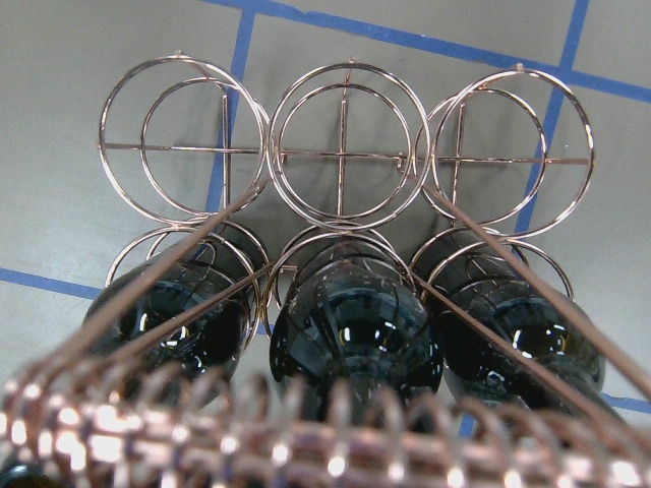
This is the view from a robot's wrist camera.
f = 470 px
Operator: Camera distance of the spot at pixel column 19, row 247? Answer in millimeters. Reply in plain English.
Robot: The range from the camera to the spot at pixel column 19, row 247 is 368 mm.
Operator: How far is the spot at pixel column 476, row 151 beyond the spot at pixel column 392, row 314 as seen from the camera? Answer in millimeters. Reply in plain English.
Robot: Depth-wise, the spot at pixel column 476, row 151 exceeds the spot at pixel column 392, row 314 by 174 mm.
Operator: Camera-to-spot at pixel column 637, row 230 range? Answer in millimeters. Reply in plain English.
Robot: The spot at pixel column 637, row 230 is at a depth of 364 mm.
